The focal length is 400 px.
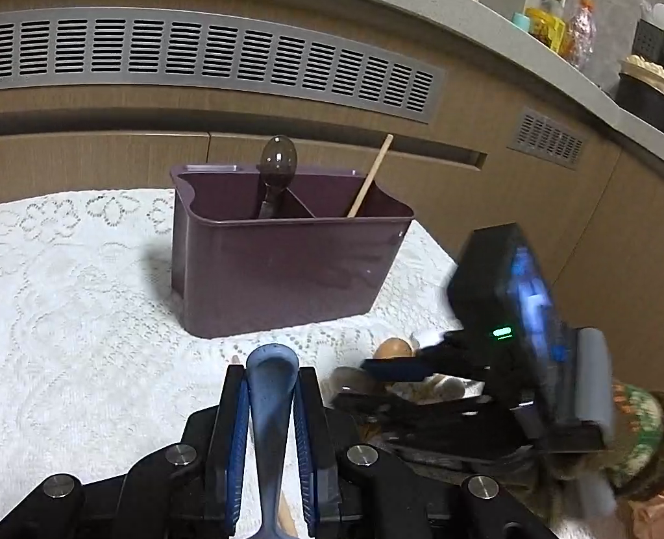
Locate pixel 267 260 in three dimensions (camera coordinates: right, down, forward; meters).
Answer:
(-0.044, -0.006, 0.271)

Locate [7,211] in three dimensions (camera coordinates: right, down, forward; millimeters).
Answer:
(-338, -64, 316)

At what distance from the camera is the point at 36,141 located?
0.31m

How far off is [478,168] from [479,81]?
155mm

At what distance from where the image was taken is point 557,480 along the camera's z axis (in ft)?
0.55

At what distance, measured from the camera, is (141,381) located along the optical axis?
242 mm

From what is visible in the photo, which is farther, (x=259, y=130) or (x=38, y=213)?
(x=259, y=130)

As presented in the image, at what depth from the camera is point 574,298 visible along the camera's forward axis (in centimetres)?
86.4

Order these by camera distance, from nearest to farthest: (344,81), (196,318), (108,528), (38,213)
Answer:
(108,528) → (196,318) → (38,213) → (344,81)

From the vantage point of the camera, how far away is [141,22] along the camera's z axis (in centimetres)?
29.3

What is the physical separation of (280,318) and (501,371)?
193mm

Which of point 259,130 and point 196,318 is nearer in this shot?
point 196,318

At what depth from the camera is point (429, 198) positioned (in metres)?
0.61

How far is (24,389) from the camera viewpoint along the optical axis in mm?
198

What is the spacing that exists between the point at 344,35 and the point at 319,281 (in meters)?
0.28

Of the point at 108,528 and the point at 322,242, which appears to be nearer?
the point at 108,528

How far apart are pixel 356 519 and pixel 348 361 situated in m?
0.25

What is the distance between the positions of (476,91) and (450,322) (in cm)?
34.6

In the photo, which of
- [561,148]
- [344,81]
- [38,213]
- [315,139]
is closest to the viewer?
[38,213]

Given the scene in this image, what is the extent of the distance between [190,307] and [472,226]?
0.57 m

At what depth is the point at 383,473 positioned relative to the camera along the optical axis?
0.07 metres

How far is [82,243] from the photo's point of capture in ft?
1.08

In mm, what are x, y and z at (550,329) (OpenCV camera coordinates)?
(108, 28, 173)
